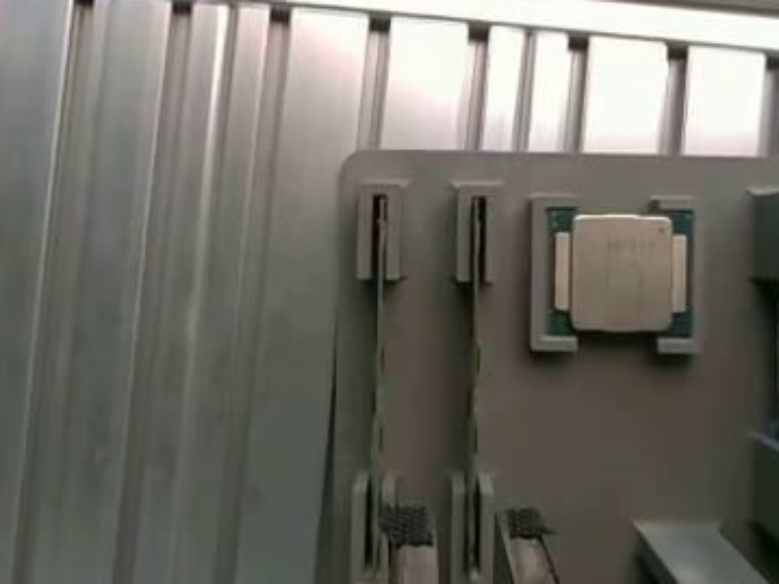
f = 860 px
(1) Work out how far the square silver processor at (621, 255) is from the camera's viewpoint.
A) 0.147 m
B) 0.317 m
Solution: B
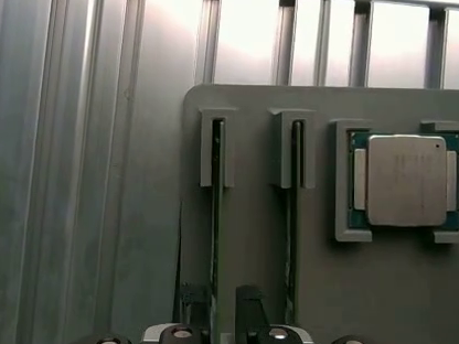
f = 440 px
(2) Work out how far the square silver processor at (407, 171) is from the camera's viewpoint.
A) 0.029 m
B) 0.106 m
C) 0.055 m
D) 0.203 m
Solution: D
